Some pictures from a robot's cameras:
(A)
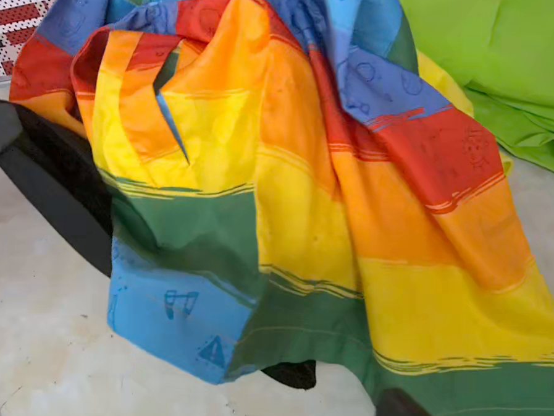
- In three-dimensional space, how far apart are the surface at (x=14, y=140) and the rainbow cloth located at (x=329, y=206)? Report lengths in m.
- Approximately 0.168m
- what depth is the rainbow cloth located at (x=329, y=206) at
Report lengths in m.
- Approximately 0.233m
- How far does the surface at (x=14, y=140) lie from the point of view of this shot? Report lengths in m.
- Approximately 0.187m
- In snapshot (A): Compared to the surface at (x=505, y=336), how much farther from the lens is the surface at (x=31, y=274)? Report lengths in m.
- Approximately 0.113m
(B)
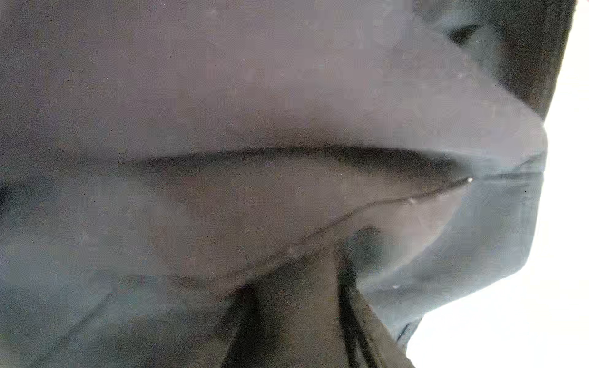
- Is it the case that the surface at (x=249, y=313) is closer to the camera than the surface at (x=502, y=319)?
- Yes
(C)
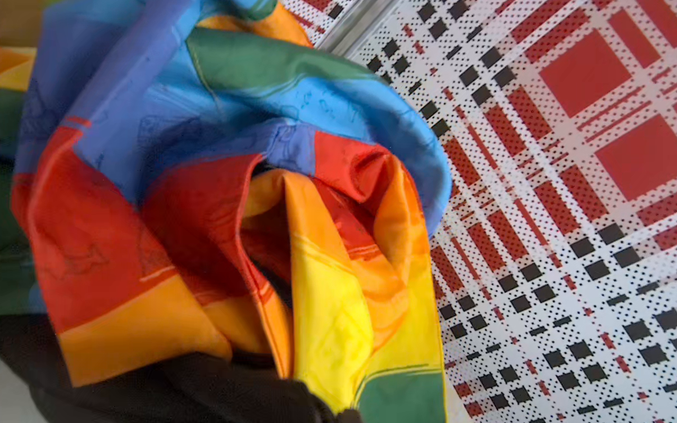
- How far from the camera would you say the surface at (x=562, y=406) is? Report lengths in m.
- Approximately 0.522m
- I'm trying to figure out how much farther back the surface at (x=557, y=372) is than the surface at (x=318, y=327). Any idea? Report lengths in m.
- Approximately 0.394m
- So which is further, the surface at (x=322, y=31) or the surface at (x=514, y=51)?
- The surface at (x=322, y=31)
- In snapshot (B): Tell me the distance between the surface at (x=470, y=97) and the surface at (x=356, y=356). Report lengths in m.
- Approximately 0.091m
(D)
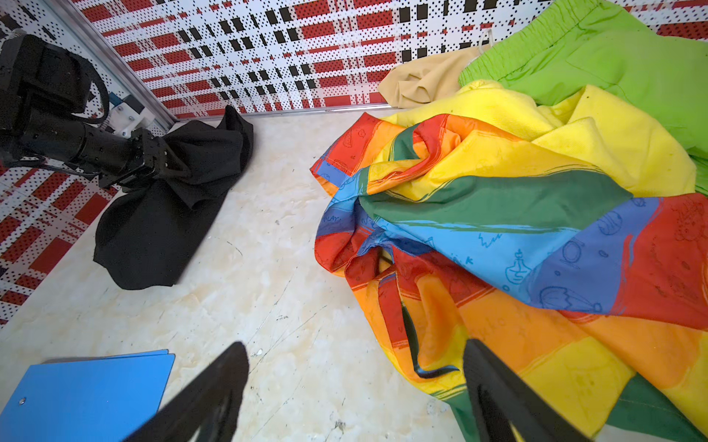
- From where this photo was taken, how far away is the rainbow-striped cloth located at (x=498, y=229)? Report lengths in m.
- Approximately 0.181m
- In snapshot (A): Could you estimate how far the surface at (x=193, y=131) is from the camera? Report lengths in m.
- Approximately 0.208m
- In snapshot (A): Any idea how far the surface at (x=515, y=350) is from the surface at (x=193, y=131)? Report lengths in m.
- Approximately 0.213m
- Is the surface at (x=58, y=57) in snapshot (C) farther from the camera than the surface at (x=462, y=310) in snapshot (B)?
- No
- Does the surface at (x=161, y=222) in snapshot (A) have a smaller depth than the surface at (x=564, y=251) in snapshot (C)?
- Yes
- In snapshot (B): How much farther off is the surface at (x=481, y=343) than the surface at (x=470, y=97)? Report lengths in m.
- Approximately 0.088m
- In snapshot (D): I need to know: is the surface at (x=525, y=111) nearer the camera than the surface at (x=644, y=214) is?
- No
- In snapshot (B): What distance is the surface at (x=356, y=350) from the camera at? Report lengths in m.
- Approximately 0.068m
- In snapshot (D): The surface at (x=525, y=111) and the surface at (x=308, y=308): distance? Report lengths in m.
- Approximately 0.336m
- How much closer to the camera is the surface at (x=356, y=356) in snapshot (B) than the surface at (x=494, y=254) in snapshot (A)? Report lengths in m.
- 0.170m
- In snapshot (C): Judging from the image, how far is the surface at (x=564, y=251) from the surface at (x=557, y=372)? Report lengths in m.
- Approximately 0.159m
